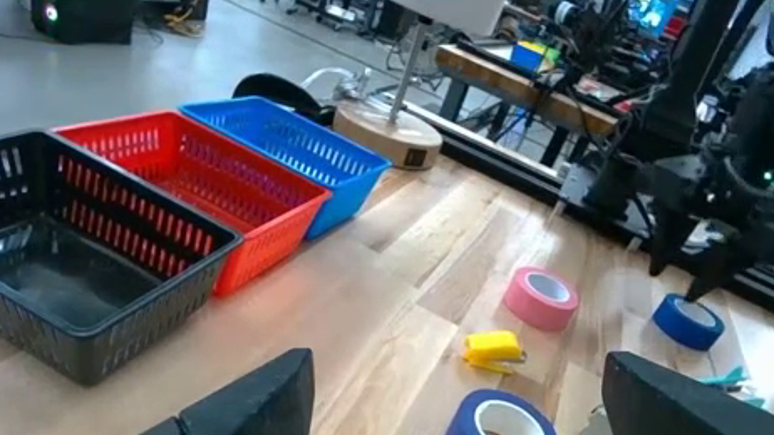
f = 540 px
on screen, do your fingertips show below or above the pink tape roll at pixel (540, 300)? Below.
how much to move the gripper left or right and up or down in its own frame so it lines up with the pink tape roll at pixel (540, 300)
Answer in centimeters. 9.5 centimeters to the right; 10.7 centimeters down.
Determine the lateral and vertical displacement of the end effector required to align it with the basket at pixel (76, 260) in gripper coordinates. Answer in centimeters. 22.1 centimeters to the left; 4.1 centimeters down.
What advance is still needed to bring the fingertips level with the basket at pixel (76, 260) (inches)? 8.9 inches.
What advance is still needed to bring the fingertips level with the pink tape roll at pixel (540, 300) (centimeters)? 32.8 centimeters.
